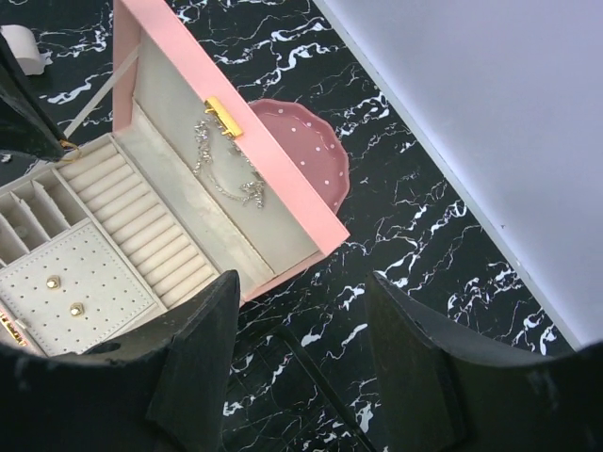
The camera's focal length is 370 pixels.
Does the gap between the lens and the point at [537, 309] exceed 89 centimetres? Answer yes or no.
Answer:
No
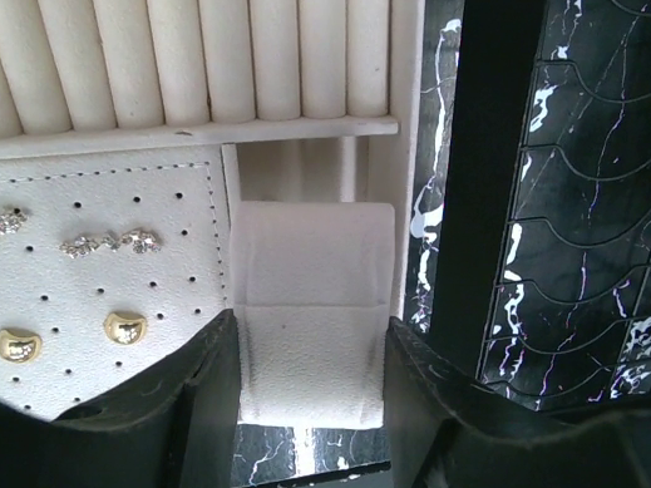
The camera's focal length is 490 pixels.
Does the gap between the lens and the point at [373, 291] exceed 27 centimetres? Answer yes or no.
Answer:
No
